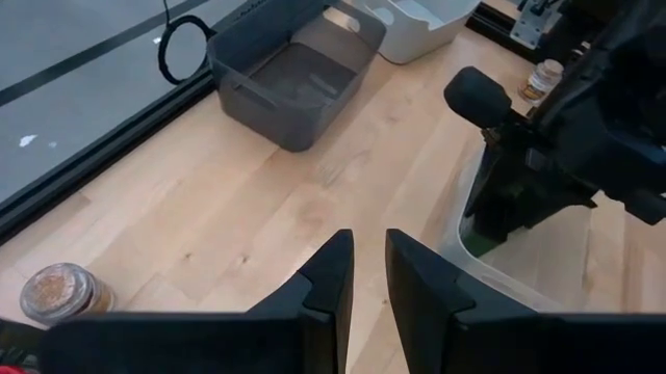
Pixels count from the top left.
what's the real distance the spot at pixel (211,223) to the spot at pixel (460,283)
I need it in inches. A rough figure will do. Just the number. 12
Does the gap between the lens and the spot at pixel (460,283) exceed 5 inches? no
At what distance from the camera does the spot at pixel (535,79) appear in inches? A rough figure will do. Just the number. 21
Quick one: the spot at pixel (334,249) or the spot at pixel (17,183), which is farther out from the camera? spot at pixel (17,183)
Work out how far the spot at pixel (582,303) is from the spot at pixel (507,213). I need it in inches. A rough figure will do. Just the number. 7
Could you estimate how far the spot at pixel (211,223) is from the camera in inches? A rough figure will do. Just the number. 13
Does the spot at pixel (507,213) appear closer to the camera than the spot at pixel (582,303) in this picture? yes
